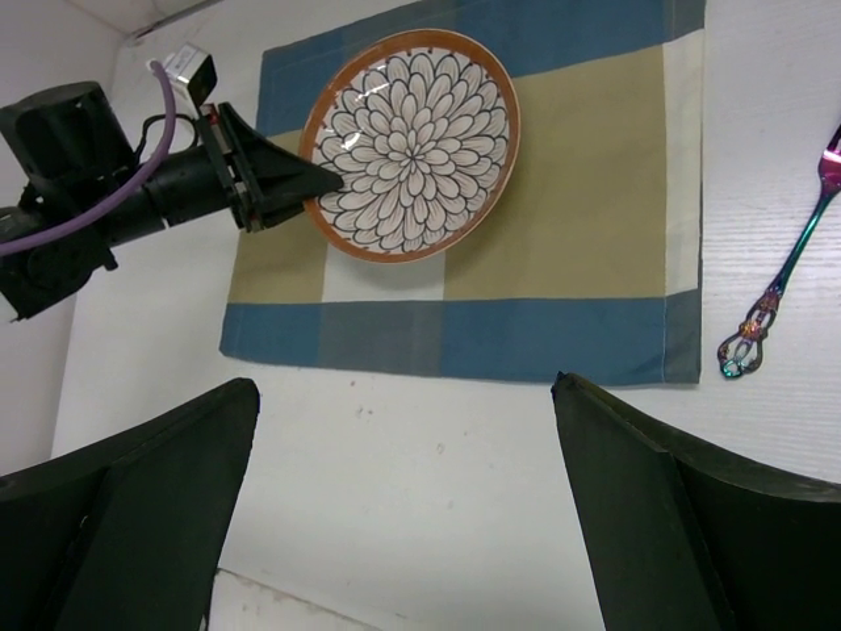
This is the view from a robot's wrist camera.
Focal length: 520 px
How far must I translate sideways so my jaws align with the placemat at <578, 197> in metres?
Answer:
right: 0.122 m
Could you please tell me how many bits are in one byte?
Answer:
Eight bits
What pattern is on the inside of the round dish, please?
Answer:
It has a flower-like pattern of layered white petals with dark outlines.
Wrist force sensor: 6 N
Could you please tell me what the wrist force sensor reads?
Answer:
The wrist force sensor reads 6 N.
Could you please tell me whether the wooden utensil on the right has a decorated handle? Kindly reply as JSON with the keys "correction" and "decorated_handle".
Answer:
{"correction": "The utensil on the right is not wooden; it looks like shiny, rainbow-coloured metal.", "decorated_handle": true}
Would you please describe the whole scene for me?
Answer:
A black robotic gripper with a purple cable reaches in from the left to the rim of a round, brown-edged dish on a cloth of blue, tan, white and grey blocks. The cloth lies on a white surface, with a shiny multicoloured utensil to its right. Two dark gripper fingers frame the bottom of the view.
